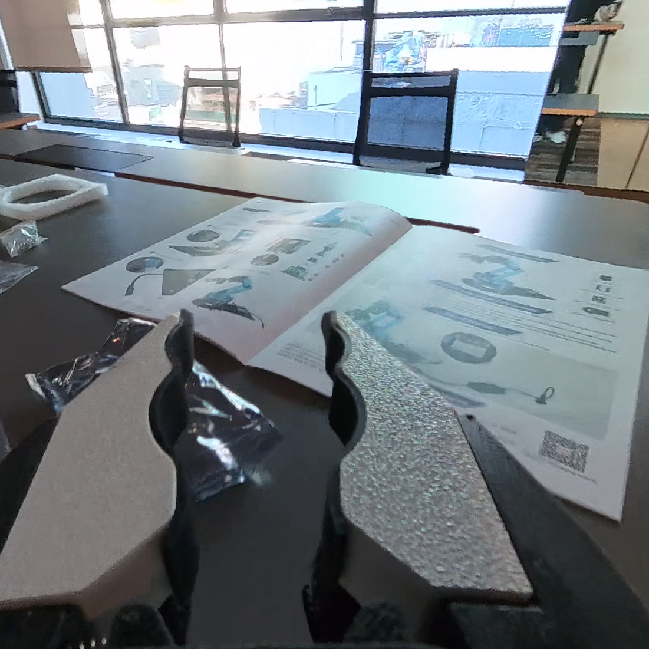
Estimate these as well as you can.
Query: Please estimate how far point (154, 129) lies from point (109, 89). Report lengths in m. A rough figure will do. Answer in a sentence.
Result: Going straight from point (154, 129) to point (109, 89) covers 0.61m.
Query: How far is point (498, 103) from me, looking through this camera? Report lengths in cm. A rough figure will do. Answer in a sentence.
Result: Point (498, 103) has a depth from the camera of 334cm.
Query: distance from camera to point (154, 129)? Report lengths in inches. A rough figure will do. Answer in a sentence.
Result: The camera sees point (154, 129) at a depth of 177in.
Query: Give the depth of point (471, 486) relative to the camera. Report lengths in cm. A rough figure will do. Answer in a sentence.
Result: Seen from the camera, point (471, 486) lies at a depth of 8cm.
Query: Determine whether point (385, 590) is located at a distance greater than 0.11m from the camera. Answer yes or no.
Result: no
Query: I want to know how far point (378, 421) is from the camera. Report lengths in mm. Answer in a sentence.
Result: From the viewpoint of this photo, point (378, 421) is 93mm away.
